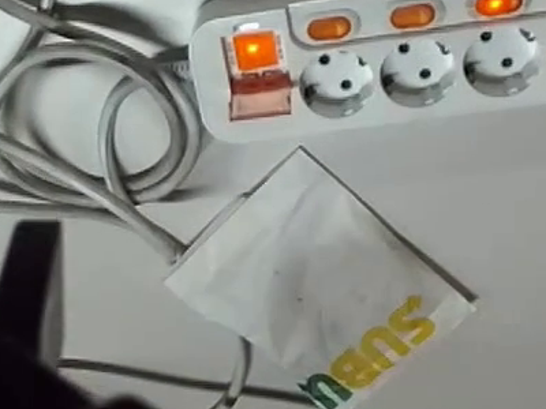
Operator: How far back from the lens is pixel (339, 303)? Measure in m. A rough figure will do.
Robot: 0.65 metres
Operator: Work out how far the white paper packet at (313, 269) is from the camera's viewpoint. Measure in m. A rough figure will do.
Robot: 0.64 metres
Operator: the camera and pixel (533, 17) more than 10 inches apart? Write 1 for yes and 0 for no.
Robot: 1
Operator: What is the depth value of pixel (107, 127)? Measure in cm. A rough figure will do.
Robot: 59 centimetres
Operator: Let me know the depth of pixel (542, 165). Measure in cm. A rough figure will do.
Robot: 60 centimetres
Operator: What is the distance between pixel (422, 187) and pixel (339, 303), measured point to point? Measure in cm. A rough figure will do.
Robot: 9 centimetres
